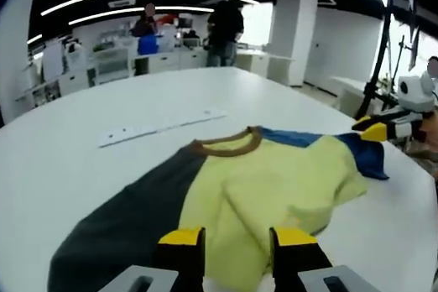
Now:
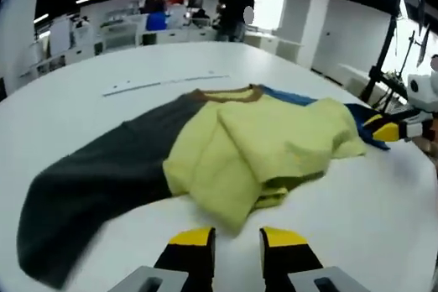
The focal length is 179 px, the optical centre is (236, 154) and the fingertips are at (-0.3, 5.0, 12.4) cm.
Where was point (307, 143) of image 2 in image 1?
[309, 201]
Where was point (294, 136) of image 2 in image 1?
[296, 192]
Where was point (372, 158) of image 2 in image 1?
[372, 193]
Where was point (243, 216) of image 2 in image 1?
[254, 285]
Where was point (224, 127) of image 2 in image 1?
[226, 190]
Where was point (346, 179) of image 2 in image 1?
[349, 222]
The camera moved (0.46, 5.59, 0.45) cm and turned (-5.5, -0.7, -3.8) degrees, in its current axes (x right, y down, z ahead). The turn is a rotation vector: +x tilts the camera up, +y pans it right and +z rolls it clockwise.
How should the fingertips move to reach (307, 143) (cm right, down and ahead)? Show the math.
Match in image 1: (309, 201)
Lens distortion: too large to triangulate
Depth by eye ~ 19.4 cm
Right of the camera ~ 8.1 cm
Down from the camera ~ -1.2 cm
From the fingertips = (right, down, depth) - fingertips = (8.1, -1.2, 19.4) - (-0.3, 5.0, 12.4) = (8.4, -6.2, 7.0) cm
Would closing now pinch that exact spot? no
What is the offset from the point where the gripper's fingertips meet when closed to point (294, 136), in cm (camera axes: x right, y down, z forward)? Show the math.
Match in image 1: (296, 192)
Lens distortion: too large to triangulate
Depth by eye ~ 19.8 cm
Right of the camera ~ 6.6 cm
Down from the camera ~ -2.1 cm
From the fingertips = (right, down, depth) - fingertips = (6.6, -2.1, 19.8) - (-0.3, 5.0, 12.4) = (6.9, -7.1, 7.4) cm
Would closing now pinch that exact spot? no
